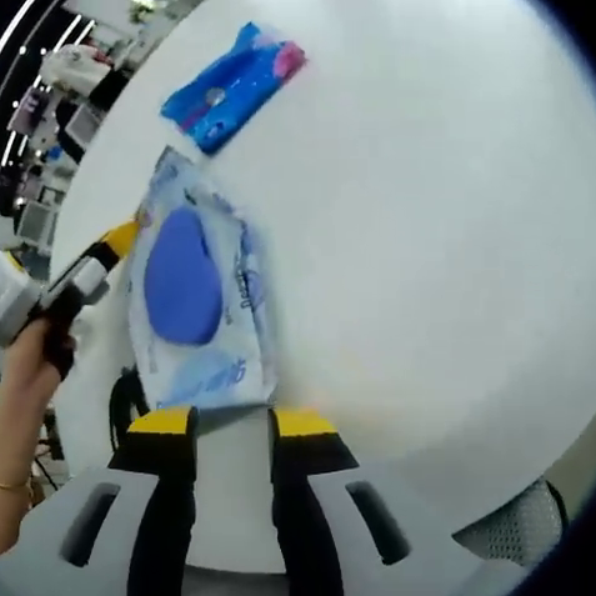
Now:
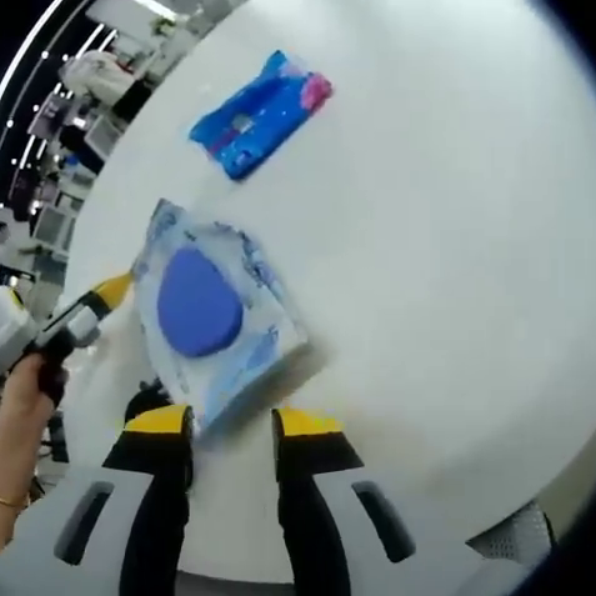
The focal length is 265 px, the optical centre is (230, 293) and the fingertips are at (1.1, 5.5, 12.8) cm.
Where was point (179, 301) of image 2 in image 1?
[166, 276]
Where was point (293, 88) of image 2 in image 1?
[266, 58]
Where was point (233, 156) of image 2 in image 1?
[205, 129]
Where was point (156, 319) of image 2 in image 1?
[142, 294]
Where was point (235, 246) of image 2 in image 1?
[222, 219]
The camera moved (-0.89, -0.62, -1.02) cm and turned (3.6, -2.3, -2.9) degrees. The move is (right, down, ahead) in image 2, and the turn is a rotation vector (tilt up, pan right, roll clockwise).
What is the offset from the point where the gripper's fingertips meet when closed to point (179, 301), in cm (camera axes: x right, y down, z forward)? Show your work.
Match in image 1: (166, 276)
Lens distortion: too large to triangulate
Depth ≈ 20.8 cm
Right of the camera = (x − centre x) × depth ÷ focal length = (179 − 230) × 20.8 ÷ 265 = -4.0 cm
Down from the camera = (y − centre y) × depth ÷ focal length = (301 − 293) × 20.8 ÷ 265 = 0.6 cm
Offset = (right, down, depth) − fingertips = (-4.0, 0.6, 20.8) − (1.1, 5.5, 12.8) = (-5.1, -4.9, 8.0) cm
Between the fingers? no
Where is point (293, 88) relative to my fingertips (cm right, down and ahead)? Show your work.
Match in image 1: (266, 58)
Lens distortion: too large to triangulate
Depth ≈ 18.1 cm
Right of the camera ≈ 5.7 cm
Down from the camera ≈ -18.6 cm
Offset = (right, down, depth) − fingertips = (5.7, -18.6, 18.1) − (1.1, 5.5, 12.8) = (4.6, -24.1, 5.3) cm
Between the fingers? no
